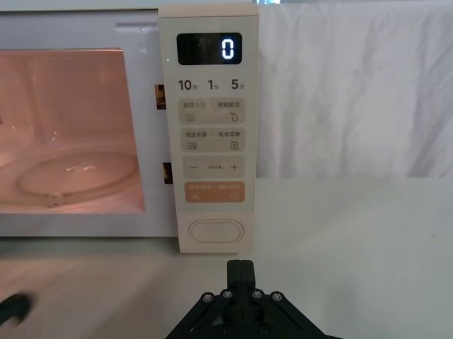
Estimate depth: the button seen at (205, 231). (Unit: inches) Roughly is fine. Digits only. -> 11
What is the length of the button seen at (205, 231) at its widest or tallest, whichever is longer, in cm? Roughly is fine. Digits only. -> 6
